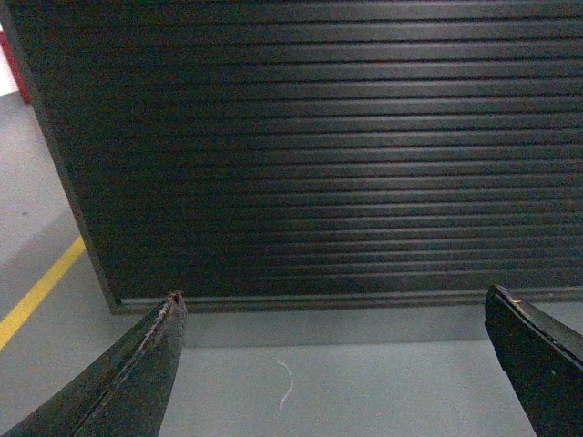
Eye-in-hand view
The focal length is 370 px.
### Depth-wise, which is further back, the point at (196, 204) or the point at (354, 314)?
the point at (354, 314)

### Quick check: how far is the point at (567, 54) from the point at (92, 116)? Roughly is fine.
63 centimetres

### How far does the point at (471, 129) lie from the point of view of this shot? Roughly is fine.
49 centimetres

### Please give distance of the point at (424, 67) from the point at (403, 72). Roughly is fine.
3 centimetres

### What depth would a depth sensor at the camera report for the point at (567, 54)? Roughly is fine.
47 centimetres

